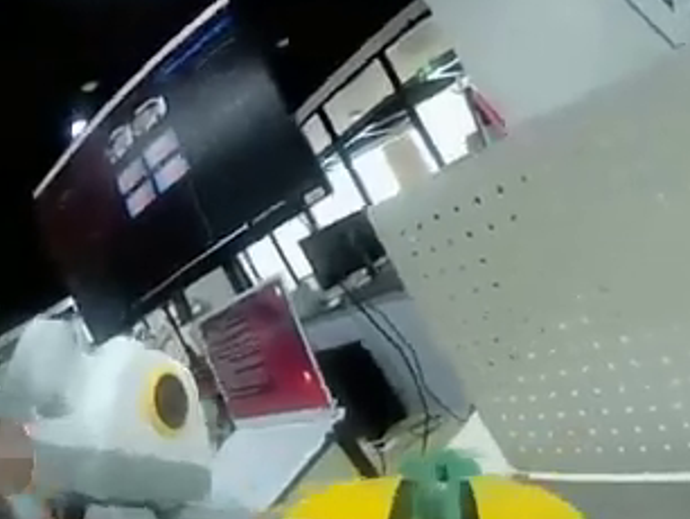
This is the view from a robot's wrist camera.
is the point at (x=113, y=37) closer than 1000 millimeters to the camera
no
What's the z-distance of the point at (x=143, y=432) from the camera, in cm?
15.7 centimeters from the camera.
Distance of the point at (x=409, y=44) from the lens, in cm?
The camera is 380.9 centimeters from the point at (x=409, y=44).
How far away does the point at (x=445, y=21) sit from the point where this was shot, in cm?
Its depth is about 270.3 centimeters.
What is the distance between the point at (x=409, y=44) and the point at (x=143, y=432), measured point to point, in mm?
My estimate is 4170 millimeters.
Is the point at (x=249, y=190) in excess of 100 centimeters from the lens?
no
